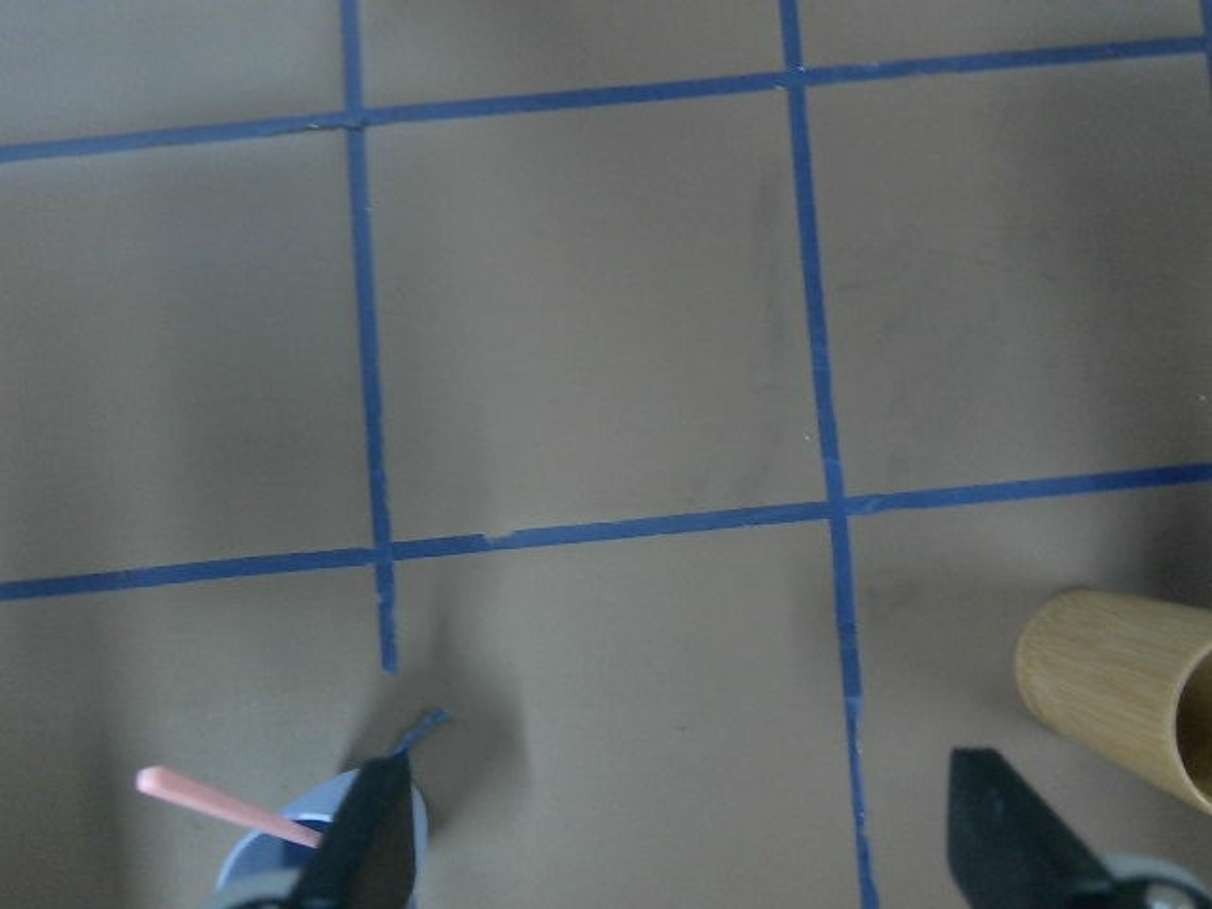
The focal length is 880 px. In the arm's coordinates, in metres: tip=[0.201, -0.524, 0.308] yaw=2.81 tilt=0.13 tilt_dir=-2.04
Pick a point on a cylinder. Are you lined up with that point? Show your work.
Cylinder: at (1112, 667)
Going straight down, the gripper lands at: (625, 581)
Error right in the picture ≈ 0.213 m
Error up in the picture ≈ -0.032 m
Picture right, in the arm's axes = (cos(yaw), sin(yaw)) = (cos(2.81), sin(2.81)) = (-0.946, 0.326)
Picture up, in the arm's axes = (-sin(yaw), cos(yaw)) = (-0.326, -0.946)
Move = error right * picture right + error up * picture up = 0.213 * (-0.946, 0.326) + (-0.032) * (-0.326, -0.946) = (-0.191, 0.100) m
New position = tip + move = (0.201, -0.524) + (-0.191, 0.100) = (0.010, -0.424) m
Length of the move = sqrt((-0.191)^2 + 0.100^2) = 0.216 m
Lined up (within 0.02 m)? 0.216 >= 0.02, so no
